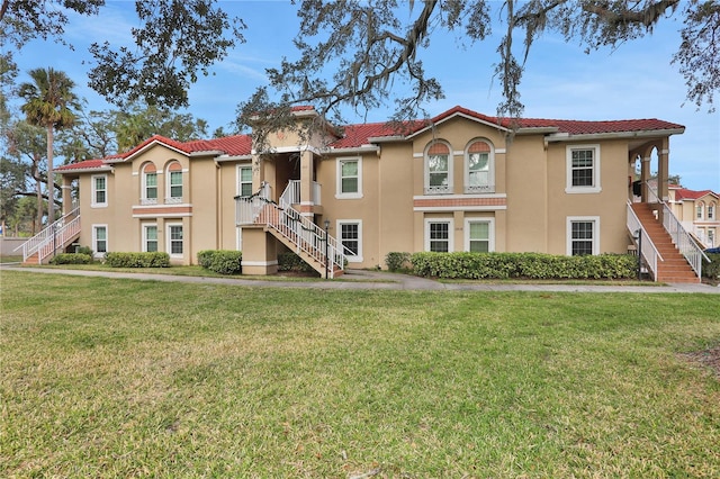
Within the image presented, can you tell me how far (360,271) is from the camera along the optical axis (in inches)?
579

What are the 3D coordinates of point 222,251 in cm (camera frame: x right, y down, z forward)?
(-596, 51, 1501)

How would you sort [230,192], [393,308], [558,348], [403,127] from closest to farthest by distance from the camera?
1. [558,348]
2. [393,308]
3. [403,127]
4. [230,192]

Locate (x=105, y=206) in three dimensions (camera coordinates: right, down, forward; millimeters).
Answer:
(-13934, -1815, 18984)

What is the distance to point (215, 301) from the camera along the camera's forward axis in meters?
8.57

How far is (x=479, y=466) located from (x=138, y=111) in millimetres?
34733

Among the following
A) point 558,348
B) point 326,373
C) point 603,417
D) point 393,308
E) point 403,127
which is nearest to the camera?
point 603,417

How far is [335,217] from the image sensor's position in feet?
52.6

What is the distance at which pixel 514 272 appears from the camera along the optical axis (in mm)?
12828

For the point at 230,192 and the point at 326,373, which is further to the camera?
the point at 230,192

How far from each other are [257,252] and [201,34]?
8.11 meters

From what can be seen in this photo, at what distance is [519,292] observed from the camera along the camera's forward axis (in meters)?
9.81

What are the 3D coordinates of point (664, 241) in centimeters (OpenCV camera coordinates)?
(1122, 6, 1280)

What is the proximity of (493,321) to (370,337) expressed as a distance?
2619 millimetres

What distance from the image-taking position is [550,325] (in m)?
6.34

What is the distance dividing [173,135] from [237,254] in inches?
923

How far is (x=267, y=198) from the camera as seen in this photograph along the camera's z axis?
1472 cm

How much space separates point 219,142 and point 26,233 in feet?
187

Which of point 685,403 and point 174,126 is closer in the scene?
point 685,403

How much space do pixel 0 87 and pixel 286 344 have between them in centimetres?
2542

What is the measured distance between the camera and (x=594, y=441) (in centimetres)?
284

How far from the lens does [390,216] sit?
15242 millimetres

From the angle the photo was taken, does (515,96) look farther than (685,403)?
Yes
